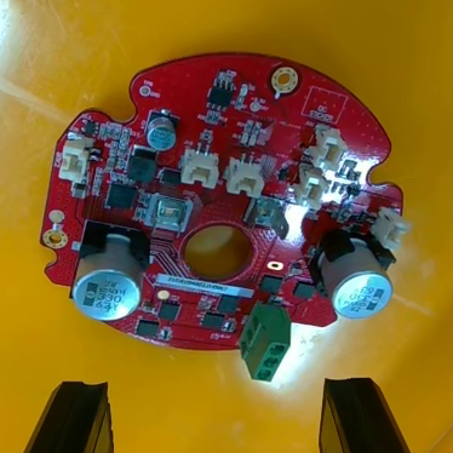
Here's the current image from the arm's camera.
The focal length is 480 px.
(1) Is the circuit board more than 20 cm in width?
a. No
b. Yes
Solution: a
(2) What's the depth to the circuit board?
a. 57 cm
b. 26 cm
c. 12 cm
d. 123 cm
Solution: c
